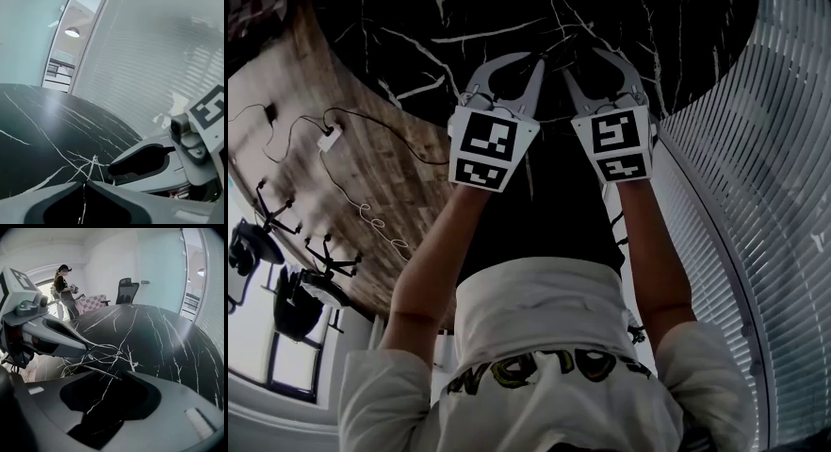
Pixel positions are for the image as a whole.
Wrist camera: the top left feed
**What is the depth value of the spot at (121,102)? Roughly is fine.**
619 mm.

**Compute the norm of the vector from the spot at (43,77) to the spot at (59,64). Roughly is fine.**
551 mm.

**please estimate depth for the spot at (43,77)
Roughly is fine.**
1394 mm.

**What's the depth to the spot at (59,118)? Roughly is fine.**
278 mm.

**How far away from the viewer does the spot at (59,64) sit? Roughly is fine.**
1796 mm.

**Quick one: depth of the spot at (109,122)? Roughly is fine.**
438 mm.

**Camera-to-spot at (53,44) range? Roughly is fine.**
1310 mm.

